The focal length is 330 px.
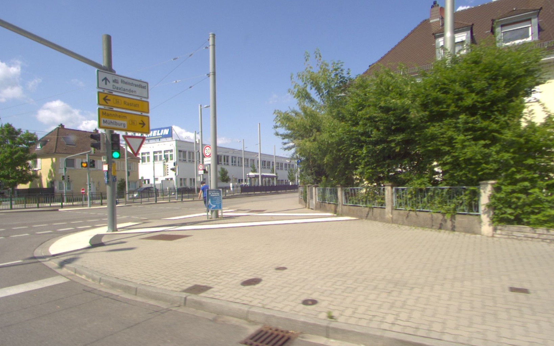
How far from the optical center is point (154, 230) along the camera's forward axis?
1088 centimetres

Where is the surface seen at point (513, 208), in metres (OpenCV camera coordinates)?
(5.23, 0.76, 7.30)

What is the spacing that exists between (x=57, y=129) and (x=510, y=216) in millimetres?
53998

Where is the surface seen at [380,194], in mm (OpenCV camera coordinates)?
(3502, 689, 11194)

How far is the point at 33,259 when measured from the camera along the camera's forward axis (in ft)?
23.4

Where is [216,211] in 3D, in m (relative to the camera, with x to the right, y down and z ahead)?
(-2.63, 1.61, 14.44)

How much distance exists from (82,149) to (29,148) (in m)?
7.49

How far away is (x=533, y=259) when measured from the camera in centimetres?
551

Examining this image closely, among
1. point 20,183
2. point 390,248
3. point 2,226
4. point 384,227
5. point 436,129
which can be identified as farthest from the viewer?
point 20,183

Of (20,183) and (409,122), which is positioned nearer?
(409,122)

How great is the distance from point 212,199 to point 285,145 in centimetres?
582

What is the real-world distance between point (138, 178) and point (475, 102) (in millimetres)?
53552

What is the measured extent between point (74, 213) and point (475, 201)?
1799cm

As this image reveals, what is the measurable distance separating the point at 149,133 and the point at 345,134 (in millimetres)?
6898

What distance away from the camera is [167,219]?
15.1 m

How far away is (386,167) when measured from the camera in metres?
10.5

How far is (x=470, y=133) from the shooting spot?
7972 mm

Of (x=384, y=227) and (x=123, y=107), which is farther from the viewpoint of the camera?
(x=123, y=107)

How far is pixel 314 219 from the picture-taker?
504 inches

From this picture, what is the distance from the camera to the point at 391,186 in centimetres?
1047

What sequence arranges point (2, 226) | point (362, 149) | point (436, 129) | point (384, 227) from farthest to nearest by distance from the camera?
1. point (2, 226)
2. point (362, 149)
3. point (384, 227)
4. point (436, 129)

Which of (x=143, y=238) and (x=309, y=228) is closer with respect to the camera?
(x=143, y=238)

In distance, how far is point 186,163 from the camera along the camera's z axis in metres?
65.0
